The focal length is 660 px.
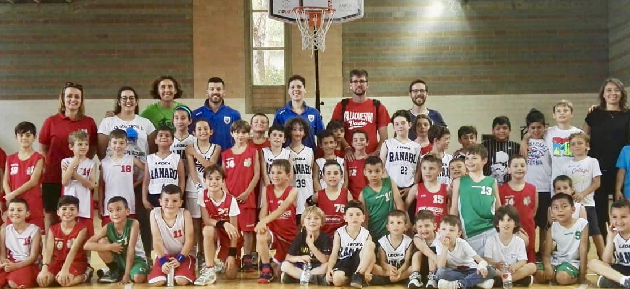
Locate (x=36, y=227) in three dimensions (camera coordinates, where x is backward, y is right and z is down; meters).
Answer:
(-6.06, -2.56, 0.76)

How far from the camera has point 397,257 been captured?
5861 mm

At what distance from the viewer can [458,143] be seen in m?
20.3

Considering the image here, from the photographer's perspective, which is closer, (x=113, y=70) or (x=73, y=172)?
(x=73, y=172)

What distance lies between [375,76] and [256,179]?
1375 centimetres

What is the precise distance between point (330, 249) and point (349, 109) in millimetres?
1901

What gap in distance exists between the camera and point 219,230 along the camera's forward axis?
645cm

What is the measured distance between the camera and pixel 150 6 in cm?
1973

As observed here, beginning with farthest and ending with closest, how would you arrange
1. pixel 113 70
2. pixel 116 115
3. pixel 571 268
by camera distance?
pixel 113 70 → pixel 116 115 → pixel 571 268

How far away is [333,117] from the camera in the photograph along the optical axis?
7326 millimetres

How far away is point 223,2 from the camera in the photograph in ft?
64.8

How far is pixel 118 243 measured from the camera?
605 centimetres

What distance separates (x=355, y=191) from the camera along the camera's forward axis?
6.70 metres

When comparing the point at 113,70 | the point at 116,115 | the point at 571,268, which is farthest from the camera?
the point at 113,70

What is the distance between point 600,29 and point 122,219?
59.6ft

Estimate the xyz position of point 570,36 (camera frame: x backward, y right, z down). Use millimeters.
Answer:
(-20311, 7787, -3292)

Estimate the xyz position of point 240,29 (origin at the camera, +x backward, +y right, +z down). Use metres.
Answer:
(-19.70, -2.24, -3.45)

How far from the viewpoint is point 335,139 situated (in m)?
6.73

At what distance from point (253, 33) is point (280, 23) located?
861 millimetres

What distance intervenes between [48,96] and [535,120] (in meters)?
16.2

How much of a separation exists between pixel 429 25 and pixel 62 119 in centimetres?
1525

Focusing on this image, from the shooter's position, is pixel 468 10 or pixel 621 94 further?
pixel 468 10
